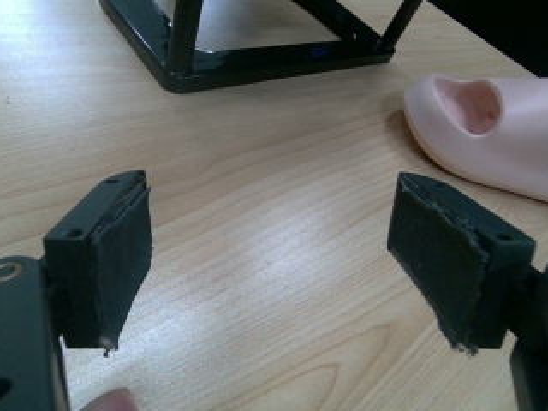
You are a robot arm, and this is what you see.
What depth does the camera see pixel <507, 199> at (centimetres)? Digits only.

30.7

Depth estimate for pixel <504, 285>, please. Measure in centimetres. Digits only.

7.7

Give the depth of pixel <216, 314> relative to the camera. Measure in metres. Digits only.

0.164

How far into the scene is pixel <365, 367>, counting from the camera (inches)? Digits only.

6.8

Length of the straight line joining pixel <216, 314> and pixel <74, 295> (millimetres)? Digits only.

100

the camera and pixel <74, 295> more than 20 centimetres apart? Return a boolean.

false

